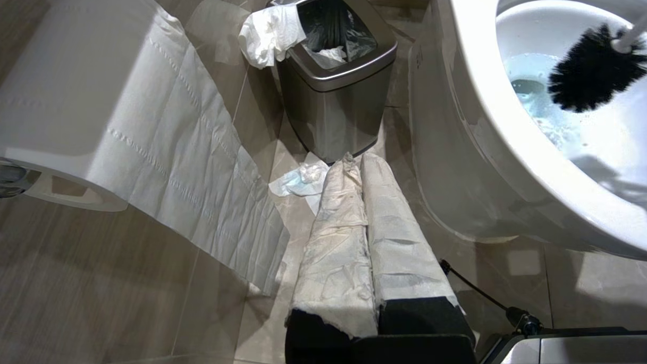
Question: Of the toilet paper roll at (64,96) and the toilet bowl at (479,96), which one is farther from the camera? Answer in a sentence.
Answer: Between the toilet bowl at (479,96) and the toilet paper roll at (64,96), the object deeper in the scene is the toilet bowl.

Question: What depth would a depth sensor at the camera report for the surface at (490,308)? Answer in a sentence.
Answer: The z-distance from the camera to the surface at (490,308) is 68.1 cm.

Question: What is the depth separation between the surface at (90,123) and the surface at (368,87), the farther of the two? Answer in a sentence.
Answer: The depth offset of the surface at (368,87) relative to the surface at (90,123) is 47.8 cm.

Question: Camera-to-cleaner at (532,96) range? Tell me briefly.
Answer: The scene depth at the cleaner at (532,96) is 62.9 cm.

